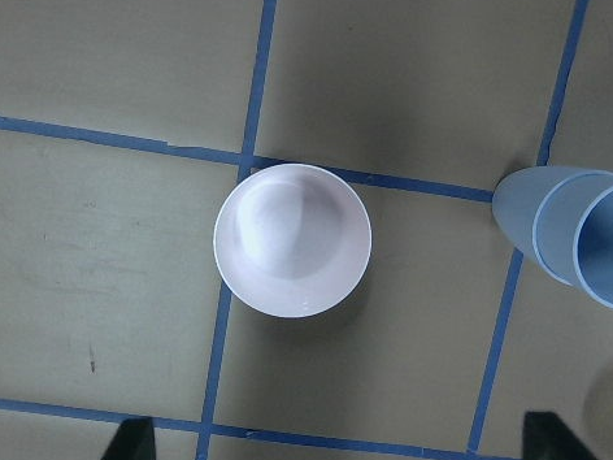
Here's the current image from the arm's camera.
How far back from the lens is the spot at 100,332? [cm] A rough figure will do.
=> 50 cm
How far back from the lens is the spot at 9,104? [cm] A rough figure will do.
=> 46 cm
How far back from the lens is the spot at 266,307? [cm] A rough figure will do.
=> 47 cm
